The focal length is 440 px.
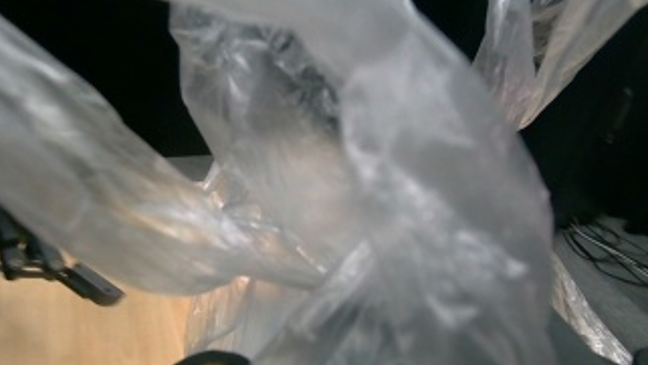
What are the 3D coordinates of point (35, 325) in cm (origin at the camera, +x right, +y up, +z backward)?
(-27.8, -13.9, -44.4)

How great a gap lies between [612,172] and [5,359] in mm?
2038

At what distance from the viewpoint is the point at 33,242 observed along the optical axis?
316mm

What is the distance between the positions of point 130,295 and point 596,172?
180.1cm

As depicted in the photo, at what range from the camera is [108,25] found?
0.75 meters

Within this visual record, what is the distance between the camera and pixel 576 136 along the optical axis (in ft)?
4.84

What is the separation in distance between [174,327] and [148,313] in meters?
0.03

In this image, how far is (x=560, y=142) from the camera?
4.941ft

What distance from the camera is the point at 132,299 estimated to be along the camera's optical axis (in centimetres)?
48.6

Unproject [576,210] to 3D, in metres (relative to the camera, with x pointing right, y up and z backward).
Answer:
(1.086, -0.121, -1.796)

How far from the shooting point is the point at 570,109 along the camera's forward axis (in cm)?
143.8

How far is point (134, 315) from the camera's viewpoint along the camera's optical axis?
469 mm

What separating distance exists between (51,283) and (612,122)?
171.6 cm

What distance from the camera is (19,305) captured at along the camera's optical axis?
0.46 m

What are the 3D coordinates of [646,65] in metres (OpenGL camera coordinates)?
(1.136, 0.413, -1.452)

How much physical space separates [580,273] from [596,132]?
56.3 centimetres

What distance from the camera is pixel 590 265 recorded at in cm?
170.0
